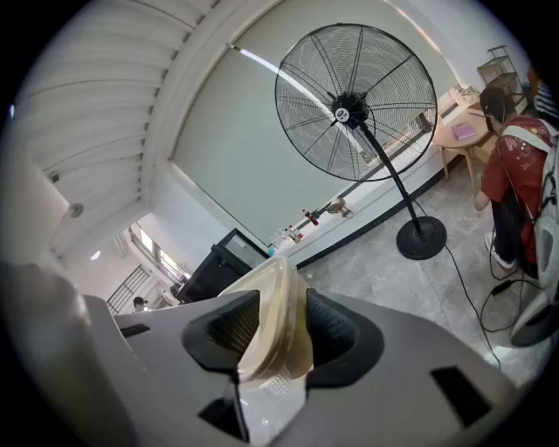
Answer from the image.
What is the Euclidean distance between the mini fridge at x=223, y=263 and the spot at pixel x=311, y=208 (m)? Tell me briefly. Straight line: 1.19 meters.
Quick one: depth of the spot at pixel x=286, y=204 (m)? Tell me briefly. I'd say 1.66 meters.
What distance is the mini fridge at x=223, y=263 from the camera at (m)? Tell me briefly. That's 0.82 meters.
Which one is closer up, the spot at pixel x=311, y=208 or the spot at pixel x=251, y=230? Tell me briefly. The spot at pixel x=311, y=208 is nearer the lens.
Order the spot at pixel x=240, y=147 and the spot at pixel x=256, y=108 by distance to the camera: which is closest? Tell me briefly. The spot at pixel x=256, y=108.
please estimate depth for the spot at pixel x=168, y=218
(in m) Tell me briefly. It's 2.10 meters away.
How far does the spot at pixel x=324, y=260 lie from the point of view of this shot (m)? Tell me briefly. 1.60 meters.
